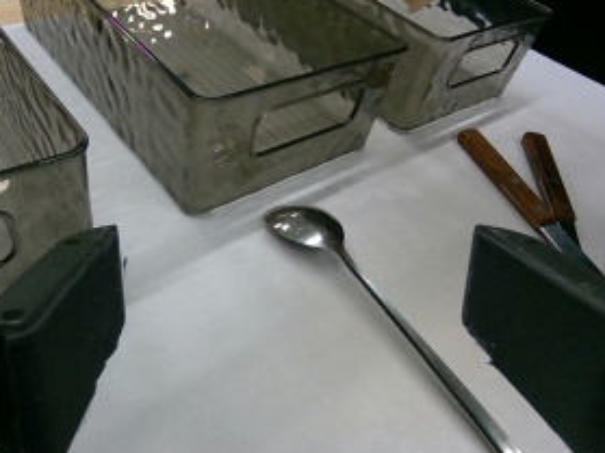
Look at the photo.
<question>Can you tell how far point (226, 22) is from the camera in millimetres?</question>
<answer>410 millimetres</answer>
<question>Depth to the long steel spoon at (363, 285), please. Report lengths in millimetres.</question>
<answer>251 millimetres</answer>
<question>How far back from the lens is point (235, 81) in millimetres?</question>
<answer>360 millimetres</answer>
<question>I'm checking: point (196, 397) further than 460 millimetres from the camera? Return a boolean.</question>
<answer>False</answer>
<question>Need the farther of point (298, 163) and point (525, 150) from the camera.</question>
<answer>Point (525, 150)</answer>
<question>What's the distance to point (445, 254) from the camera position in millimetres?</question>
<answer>283 millimetres</answer>
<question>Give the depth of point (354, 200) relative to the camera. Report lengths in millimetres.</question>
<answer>298 millimetres</answer>
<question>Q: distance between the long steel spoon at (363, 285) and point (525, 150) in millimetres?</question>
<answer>212 millimetres</answer>
